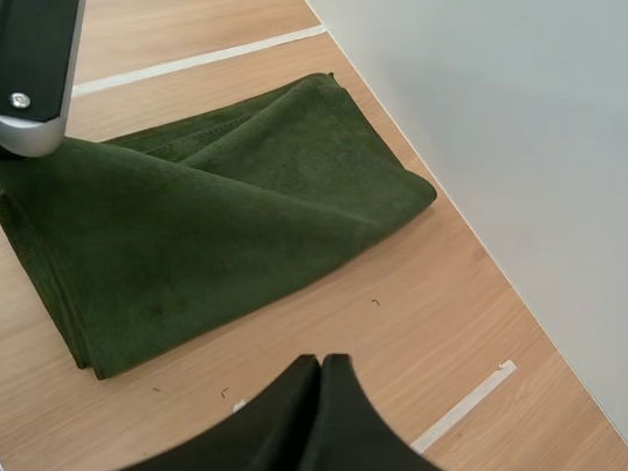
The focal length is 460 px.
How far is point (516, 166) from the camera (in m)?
0.42
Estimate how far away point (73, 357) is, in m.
0.33
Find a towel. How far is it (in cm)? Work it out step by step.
Position in the image: (197, 222)
Edge pixels: (30, 281), (368, 123)
Size in pixels = √((368 - 30)² + (281 - 123)²) = 373 px
Physical size ≈ 34.6 cm
Distance from the camera = focal length · physical size / size in pixels = 460 · 34.6 / 373 = 42.7 cm
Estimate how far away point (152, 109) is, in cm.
43.8
